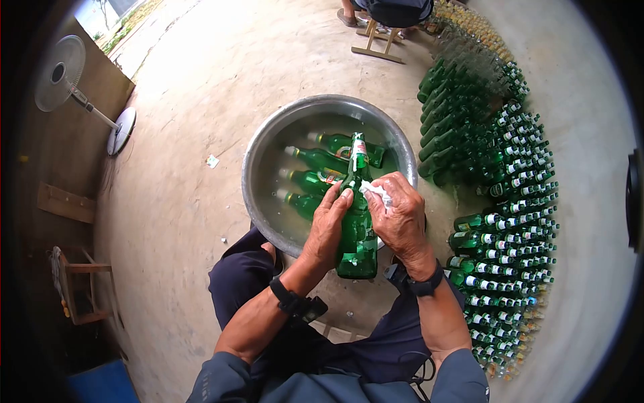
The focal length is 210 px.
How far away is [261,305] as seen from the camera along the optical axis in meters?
0.281

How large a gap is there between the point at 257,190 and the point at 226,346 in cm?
39.4

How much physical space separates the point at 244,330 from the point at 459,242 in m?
0.858

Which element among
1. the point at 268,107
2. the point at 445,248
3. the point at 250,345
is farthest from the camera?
the point at 268,107

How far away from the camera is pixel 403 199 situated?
26.4cm

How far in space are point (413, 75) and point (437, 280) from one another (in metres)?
1.147

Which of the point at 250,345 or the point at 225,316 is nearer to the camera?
the point at 250,345

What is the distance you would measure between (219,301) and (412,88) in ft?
4.001

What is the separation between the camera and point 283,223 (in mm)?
541

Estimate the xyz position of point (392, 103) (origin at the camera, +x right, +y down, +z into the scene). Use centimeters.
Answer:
(31.6, -49.3, 91.4)

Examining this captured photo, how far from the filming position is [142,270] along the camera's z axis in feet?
2.332

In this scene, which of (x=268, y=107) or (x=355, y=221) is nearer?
(x=355, y=221)

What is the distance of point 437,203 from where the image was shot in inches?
33.09

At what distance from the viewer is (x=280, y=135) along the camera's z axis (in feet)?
1.936

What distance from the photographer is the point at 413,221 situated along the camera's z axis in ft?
0.858

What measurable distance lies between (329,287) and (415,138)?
0.766 m

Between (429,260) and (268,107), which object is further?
(268,107)

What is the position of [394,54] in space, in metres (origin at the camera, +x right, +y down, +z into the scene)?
(0.386, -0.873, 0.941)

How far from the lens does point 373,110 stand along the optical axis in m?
0.535

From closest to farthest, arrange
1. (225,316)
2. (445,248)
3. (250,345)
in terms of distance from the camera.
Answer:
(250,345) < (225,316) < (445,248)

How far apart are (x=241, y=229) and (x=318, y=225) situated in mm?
603

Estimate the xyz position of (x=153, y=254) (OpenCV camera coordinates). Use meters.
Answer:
(-0.882, 0.261, 0.733)

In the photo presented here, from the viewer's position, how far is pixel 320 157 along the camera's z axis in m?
0.592
